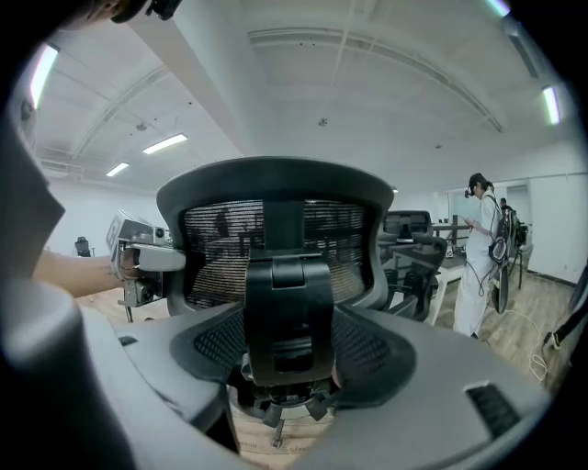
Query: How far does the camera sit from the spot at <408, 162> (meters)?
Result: 3.92 meters
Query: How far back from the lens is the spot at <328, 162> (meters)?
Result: 0.10 meters
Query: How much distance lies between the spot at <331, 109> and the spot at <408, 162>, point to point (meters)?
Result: 3.95 meters
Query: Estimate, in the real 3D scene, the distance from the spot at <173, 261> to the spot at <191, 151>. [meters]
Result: 5.12 meters
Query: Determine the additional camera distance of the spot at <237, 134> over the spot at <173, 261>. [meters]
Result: 1.14 meters
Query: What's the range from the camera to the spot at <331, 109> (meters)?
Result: 2.17 meters
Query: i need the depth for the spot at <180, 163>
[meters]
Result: 3.91 meters
